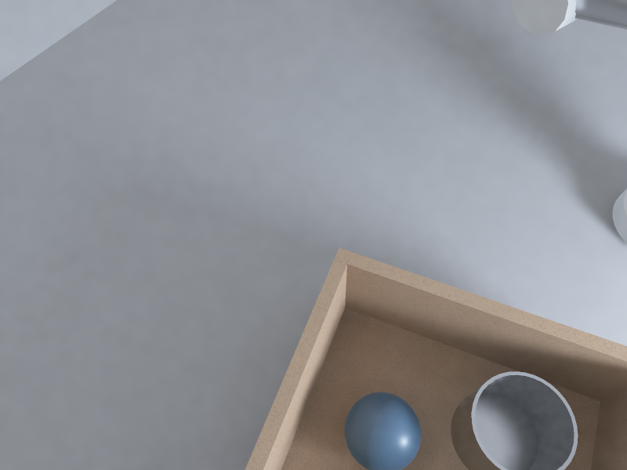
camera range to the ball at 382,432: 43.5cm
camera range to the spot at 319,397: 51.8cm
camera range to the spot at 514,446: 48.6cm
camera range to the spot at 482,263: 58.5cm
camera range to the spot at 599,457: 46.9cm
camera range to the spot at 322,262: 59.3cm
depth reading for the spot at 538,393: 45.6cm
